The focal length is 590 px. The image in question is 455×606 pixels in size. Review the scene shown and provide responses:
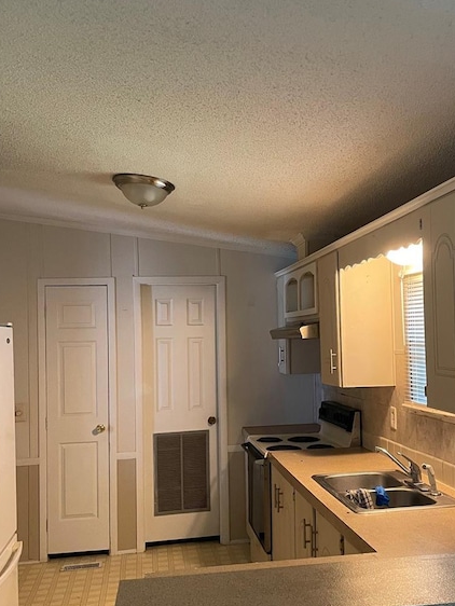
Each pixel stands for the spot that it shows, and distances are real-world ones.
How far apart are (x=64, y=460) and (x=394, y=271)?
9.31 feet

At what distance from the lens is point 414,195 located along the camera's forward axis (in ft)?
9.27

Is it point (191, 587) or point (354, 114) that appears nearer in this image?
point (191, 587)

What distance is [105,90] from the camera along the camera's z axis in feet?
6.27

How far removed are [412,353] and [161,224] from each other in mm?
2072

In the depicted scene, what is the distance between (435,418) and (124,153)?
180 centimetres

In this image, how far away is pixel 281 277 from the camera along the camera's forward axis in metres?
4.50

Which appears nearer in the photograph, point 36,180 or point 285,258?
point 36,180

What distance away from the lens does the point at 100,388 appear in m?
4.52

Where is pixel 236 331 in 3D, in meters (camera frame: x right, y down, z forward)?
(0.08, 0.23, 4.69)

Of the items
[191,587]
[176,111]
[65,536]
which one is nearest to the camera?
[191,587]

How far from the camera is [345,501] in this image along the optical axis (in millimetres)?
2390

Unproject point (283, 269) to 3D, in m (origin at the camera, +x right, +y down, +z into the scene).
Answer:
(0.44, -0.26, 4.67)

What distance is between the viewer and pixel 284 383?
471cm

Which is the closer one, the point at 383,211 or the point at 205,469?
the point at 383,211

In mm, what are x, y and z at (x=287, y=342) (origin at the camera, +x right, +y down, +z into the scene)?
(433, 285, 4248)

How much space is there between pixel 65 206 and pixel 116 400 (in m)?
1.49

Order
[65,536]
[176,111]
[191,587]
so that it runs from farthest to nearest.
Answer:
1. [65,536]
2. [176,111]
3. [191,587]

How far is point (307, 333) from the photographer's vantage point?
3.64m

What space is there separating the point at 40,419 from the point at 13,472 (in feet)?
5.09

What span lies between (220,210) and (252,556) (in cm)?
241

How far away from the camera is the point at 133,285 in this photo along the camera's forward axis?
458 cm

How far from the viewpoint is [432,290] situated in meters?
2.06
